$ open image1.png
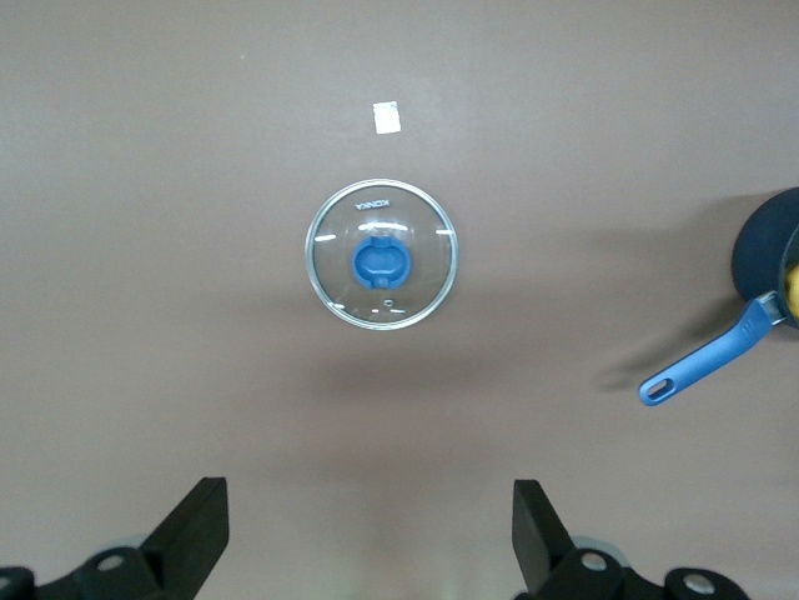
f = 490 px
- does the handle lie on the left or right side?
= right
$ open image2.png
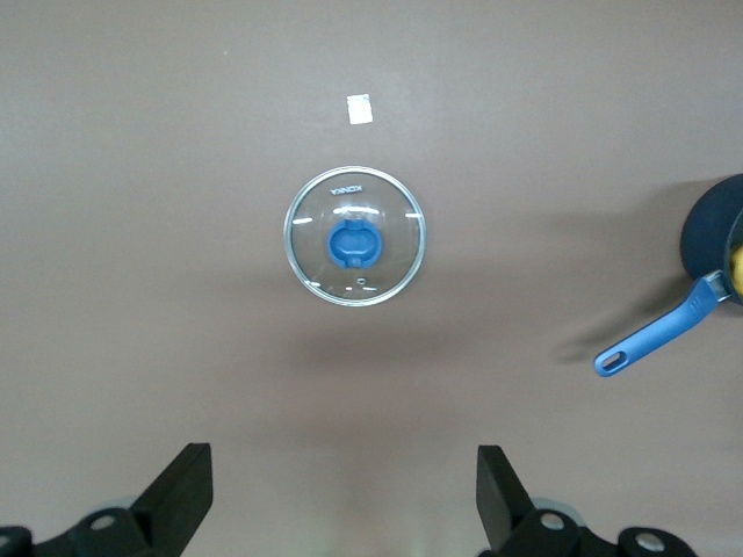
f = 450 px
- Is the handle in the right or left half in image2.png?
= right
